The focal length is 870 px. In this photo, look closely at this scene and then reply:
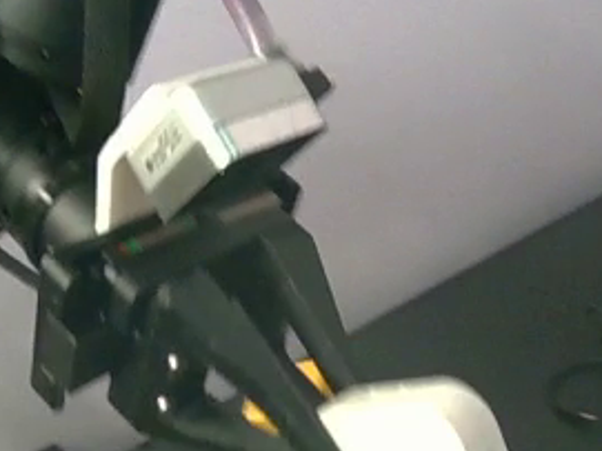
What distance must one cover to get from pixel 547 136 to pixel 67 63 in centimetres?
63.4

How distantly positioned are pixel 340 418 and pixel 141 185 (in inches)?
3.64

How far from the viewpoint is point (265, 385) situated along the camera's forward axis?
25.5cm

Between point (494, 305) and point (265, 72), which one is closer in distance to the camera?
point (265, 72)

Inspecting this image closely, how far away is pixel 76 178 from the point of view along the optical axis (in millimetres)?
301

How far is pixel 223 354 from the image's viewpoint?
0.830ft

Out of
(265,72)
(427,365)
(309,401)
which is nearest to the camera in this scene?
(265,72)

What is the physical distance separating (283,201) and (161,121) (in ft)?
0.30

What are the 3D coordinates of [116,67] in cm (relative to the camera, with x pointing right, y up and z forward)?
(-6.1, 5.2, 30.1)

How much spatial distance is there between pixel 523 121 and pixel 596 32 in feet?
0.35

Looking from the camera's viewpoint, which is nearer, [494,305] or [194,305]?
[194,305]

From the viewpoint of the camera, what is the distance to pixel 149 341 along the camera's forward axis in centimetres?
26.0

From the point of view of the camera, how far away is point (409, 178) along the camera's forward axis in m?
0.82

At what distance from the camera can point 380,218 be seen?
2.715ft

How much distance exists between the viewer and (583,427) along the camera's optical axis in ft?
1.94

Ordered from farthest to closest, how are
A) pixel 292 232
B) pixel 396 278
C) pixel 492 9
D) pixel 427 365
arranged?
pixel 396 278, pixel 492 9, pixel 427 365, pixel 292 232

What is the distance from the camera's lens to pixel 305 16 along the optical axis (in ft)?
2.42

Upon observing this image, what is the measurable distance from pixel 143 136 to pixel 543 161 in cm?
68.0

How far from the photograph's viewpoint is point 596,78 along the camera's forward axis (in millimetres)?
843

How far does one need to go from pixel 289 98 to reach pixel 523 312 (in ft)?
1.73

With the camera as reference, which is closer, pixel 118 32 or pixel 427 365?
pixel 118 32

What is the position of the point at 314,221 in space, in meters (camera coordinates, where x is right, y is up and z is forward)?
(0.013, 0.003, 0.810)

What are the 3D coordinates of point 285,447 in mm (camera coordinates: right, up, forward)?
(-5, -68, 263)
